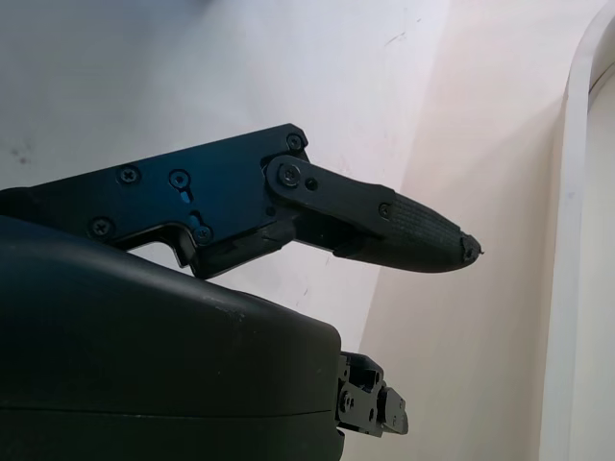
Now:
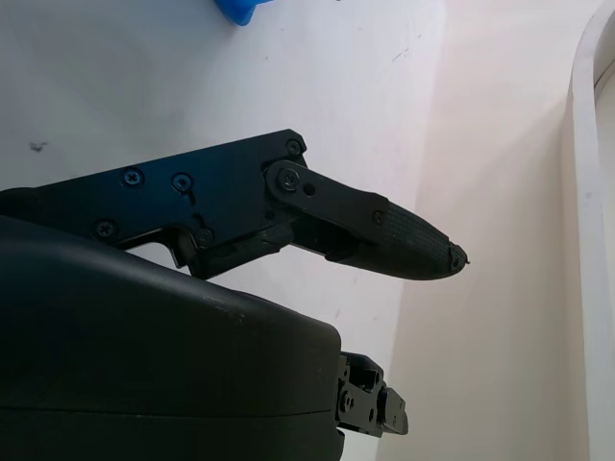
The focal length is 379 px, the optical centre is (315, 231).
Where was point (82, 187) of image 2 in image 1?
on the gripper
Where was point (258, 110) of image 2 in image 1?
[233, 90]
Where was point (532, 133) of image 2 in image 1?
[526, 128]
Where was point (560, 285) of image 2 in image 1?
[538, 283]
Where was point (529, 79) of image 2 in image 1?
[529, 72]
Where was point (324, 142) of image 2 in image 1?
[304, 125]
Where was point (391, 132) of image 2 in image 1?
[381, 118]
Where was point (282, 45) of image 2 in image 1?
[263, 23]
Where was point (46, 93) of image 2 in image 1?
out of view
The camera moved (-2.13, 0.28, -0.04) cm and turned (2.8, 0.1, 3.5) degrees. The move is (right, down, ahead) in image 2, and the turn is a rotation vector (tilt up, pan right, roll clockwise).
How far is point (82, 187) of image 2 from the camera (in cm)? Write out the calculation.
In image 1: it moves with the camera, so can't triangulate
Estimated depth ≈ 6.9 cm
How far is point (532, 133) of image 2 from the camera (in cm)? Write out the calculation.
In image 1: (526, 128)
Lens distortion: small
Without the rotation = (526, 128) rotated by (-2.8, -0.1, -3.5) degrees = (516, 135)
Disparity in x = 516 − 532 = -16 px
Pixels from centre = 516 − 315 = 201 px
Depth = (focal length × move right − pixels from centre × move ahead) / disparity = (379 × (-2.13) − 201 × (-0.04)) / (-16) = (-807.27 − (-8.04)) / (-16) = -799.23 / (-16) = 50.0 cm
